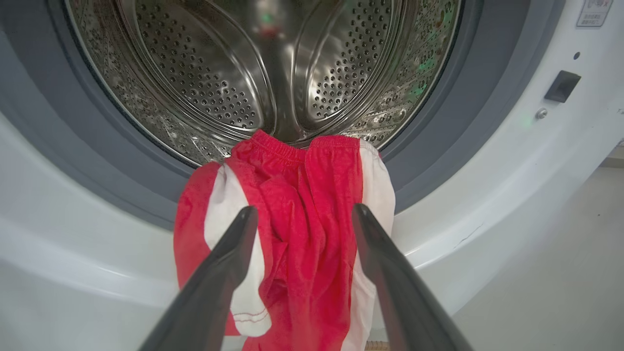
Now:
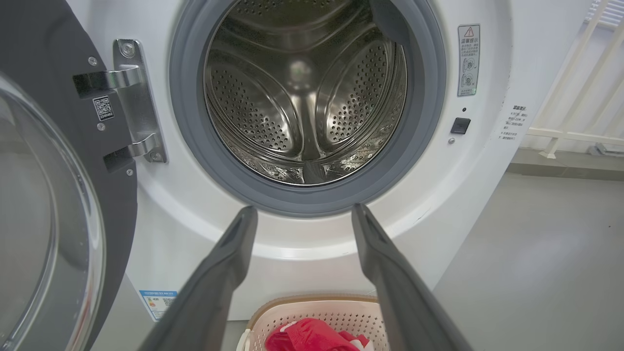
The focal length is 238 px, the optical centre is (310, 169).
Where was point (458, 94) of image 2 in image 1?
[577, 24]
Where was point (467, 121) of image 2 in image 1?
[574, 78]
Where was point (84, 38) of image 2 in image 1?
out of view
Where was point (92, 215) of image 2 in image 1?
out of view
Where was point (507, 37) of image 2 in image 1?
out of view
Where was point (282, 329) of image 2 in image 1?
out of view
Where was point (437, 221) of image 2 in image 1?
[489, 242]
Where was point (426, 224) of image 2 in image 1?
[473, 247]
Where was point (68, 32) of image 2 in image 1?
out of view
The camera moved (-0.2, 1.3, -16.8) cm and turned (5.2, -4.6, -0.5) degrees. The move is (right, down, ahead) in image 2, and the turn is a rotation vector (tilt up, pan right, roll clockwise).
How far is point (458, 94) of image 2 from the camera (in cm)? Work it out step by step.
In image 1: (577, 24)
Lens distortion: too large to triangulate
Depth by eye ≈ 30.7 cm
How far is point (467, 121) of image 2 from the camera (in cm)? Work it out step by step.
In image 1: (574, 78)
Lens distortion: too large to triangulate
Depth by eye ≈ 32.5 cm
